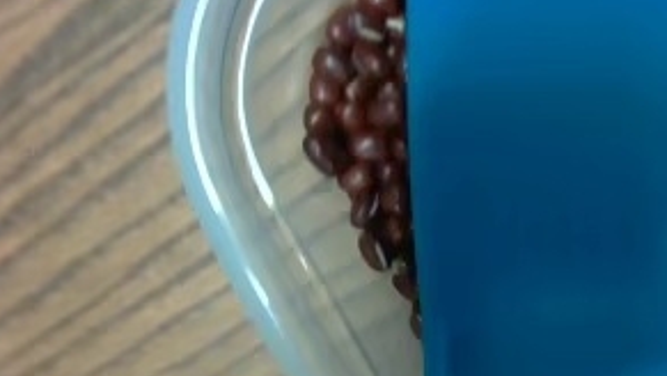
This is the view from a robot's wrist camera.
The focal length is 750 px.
Between the point at 35,8 and the point at 374,14, how far is it? [inches] Just the number.

3.9

Could you estimate how far the point at 90,124 is from the camera? [inches] Just the number.

7.9

From this vantage point, how far off is the point at 374,14? [inches] Just the number.

5.4

Range to the point at 1,104? [inches] Just the number.

8.1

Next, the distance between the point at 205,365 and the point at 140,14. [inches] Just the number.

3.5

